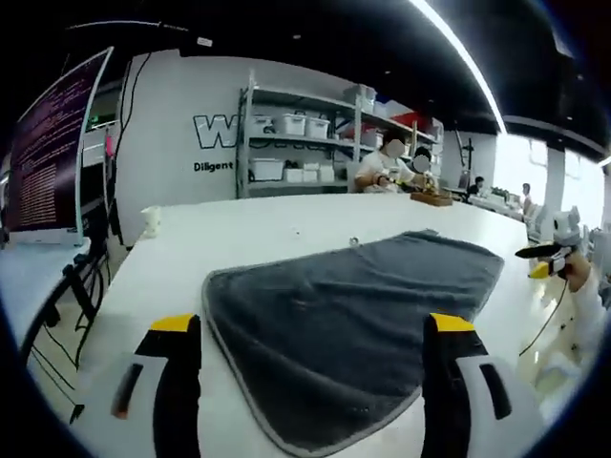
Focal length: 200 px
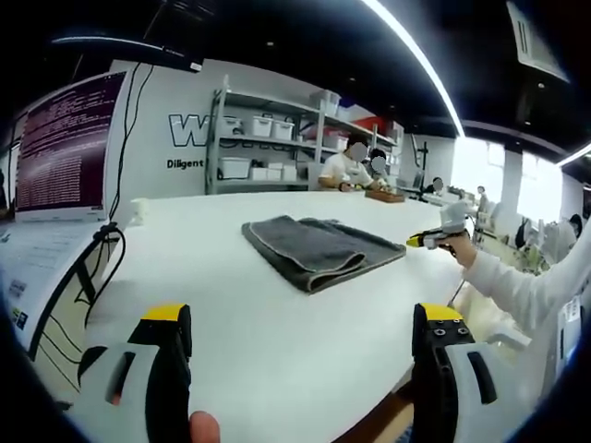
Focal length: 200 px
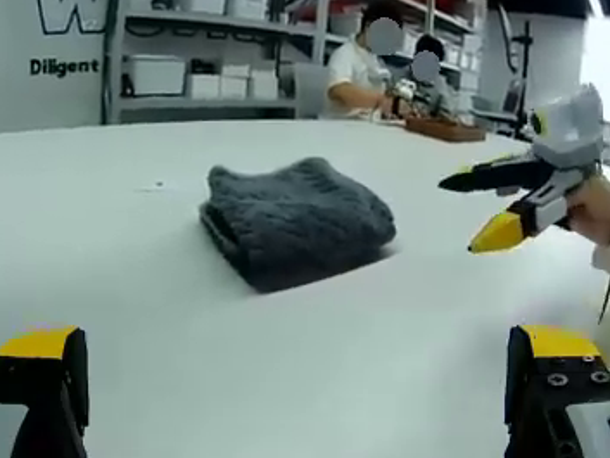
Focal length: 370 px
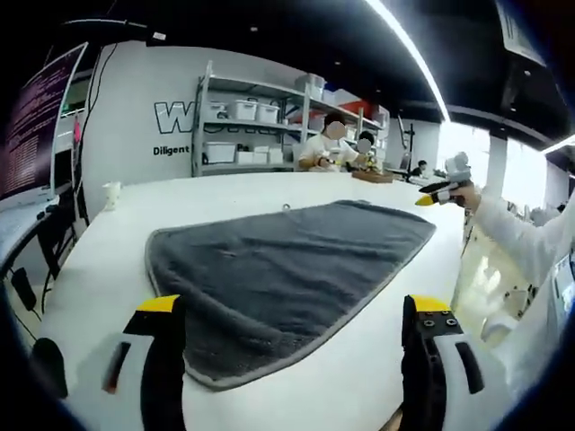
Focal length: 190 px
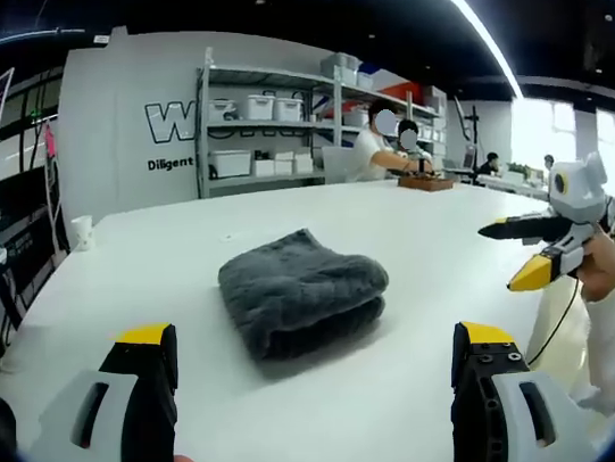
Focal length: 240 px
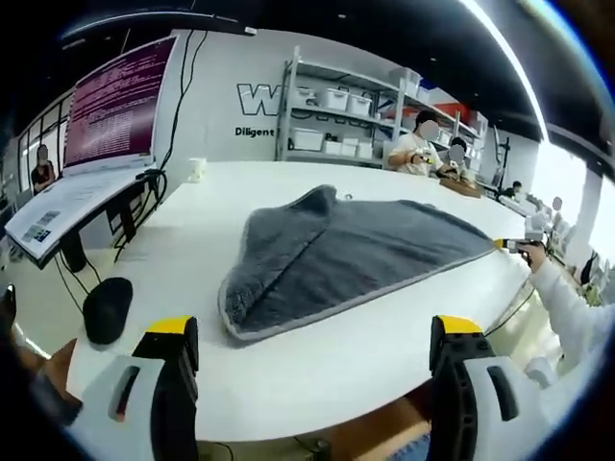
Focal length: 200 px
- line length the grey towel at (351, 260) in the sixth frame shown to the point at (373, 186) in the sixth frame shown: 0.59 m
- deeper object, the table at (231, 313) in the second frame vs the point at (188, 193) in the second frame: the point at (188, 193) in the second frame
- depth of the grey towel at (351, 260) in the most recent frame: 0.30 m
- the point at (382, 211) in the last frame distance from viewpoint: 0.51 m
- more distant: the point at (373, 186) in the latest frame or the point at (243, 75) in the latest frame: the point at (243, 75) in the latest frame
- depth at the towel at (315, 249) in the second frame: 0.42 m
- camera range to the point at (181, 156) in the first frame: 2.07 m
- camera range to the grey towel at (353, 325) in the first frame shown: 0.23 m
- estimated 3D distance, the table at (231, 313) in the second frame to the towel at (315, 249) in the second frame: 0.23 m
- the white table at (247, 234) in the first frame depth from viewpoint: 0.55 m
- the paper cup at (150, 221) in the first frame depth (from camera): 0.45 m
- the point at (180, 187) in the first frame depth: 2.19 m
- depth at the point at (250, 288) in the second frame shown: 0.32 m
